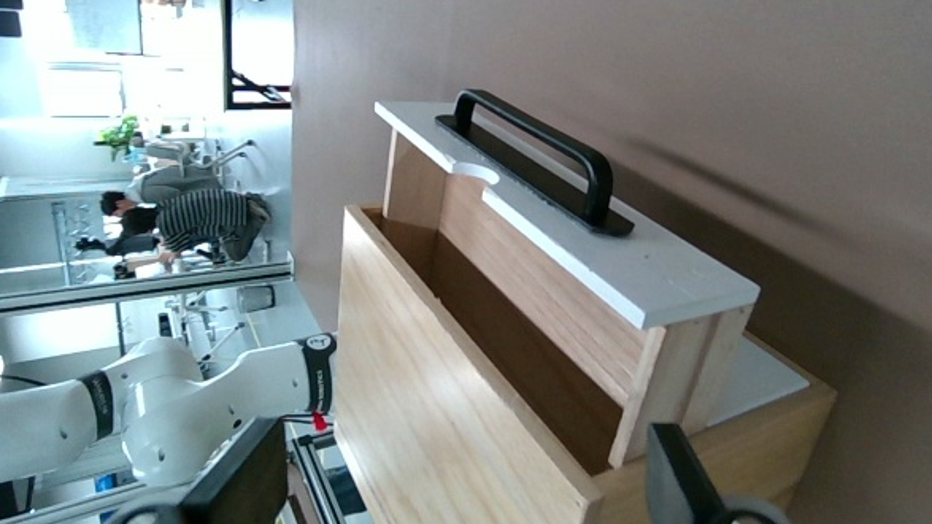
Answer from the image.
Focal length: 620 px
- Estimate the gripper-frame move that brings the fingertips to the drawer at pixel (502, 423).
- Right 7 millimeters; down 75 millimeters; forward 163 millimeters
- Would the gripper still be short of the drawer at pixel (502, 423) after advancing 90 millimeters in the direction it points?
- Yep
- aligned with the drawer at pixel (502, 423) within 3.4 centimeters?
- Nope
